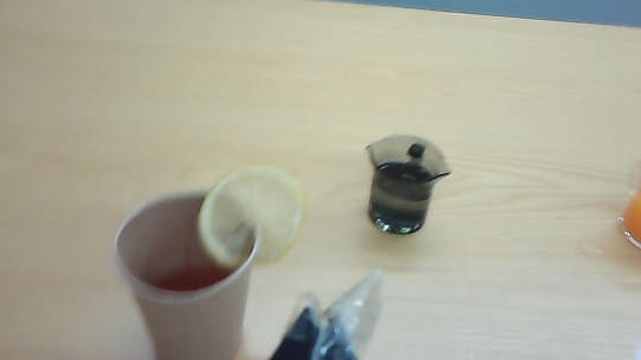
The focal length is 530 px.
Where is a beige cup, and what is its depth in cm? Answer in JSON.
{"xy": [197, 324], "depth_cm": 28.3}
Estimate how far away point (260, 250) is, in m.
0.303
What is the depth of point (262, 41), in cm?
66.5
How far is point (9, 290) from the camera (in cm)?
35.9
